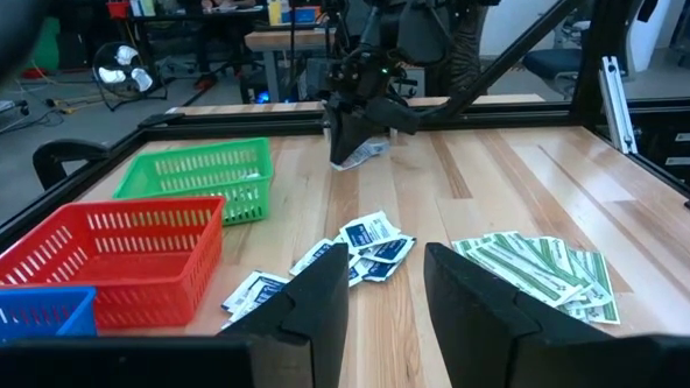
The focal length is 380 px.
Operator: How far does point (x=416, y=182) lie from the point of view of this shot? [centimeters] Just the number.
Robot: 47.1
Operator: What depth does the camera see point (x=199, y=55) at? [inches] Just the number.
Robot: 146.7
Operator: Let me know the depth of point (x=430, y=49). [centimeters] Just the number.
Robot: 41.2
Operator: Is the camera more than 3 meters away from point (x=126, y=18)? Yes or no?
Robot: Yes
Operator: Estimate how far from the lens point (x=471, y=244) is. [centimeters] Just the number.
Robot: 35.3
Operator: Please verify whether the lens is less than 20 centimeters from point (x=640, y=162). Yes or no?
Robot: No
